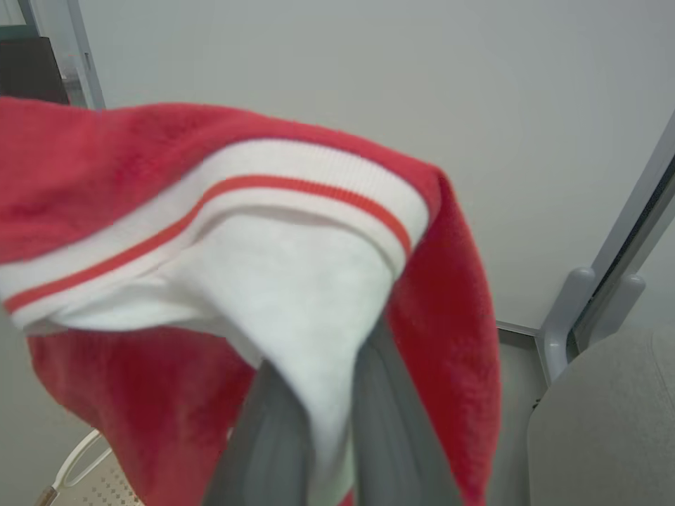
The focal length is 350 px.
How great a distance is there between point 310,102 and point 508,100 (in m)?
0.303

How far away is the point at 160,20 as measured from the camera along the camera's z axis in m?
0.563

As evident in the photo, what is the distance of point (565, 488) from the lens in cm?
33.1

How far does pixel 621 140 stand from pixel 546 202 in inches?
4.98

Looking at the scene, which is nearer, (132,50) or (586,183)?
(586,183)

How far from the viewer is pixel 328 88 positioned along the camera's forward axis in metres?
0.546

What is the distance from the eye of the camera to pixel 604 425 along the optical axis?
312mm

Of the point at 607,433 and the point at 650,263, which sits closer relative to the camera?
the point at 607,433

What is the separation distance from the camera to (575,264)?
58.8cm

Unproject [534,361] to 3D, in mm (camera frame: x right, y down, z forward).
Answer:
(419, 231, 723)

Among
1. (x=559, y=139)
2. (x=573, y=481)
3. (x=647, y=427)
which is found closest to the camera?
(x=647, y=427)

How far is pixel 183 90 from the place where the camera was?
24.43 inches

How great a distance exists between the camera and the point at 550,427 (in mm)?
402

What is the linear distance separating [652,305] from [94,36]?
1133 mm

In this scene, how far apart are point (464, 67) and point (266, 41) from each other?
30.5cm

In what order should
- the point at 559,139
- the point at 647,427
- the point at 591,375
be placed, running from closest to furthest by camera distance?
the point at 647,427 < the point at 591,375 < the point at 559,139

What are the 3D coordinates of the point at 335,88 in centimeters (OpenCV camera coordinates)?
(-0.4, -26.3, 54.3)

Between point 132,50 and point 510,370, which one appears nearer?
point 132,50

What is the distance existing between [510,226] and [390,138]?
0.255 m

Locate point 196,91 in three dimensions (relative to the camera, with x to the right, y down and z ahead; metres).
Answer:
(-0.258, -0.295, 0.615)

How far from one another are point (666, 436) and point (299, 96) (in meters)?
0.606

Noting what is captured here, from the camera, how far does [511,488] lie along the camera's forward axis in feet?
1.700

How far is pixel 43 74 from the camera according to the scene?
5.090ft
